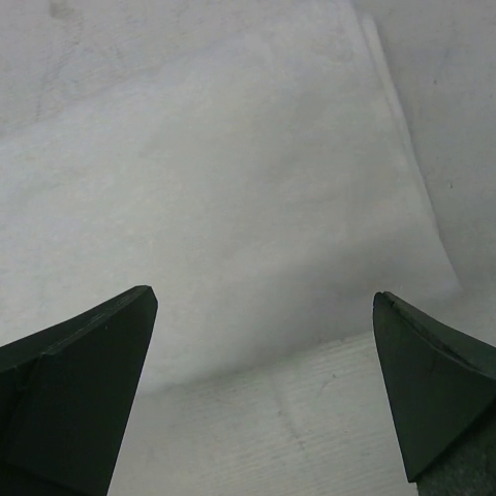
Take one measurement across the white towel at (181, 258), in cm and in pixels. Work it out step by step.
True span ≈ 22.1 cm
Endpoints: (124, 84), (219, 372)
Span in the image = √((219 - 124)² + (372 - 84)²) = 303 px
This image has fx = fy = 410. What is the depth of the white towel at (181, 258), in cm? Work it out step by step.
Depth = focal length · true span / span in the image = 410 · 22.1 / 303 = 29.9 cm
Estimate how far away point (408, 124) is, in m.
0.271
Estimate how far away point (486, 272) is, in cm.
27.2
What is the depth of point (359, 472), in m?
0.293
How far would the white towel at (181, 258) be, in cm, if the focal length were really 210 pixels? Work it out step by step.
Depth = focal length · true span / span in the image = 210 · 22.1 / 303 = 15.3 cm
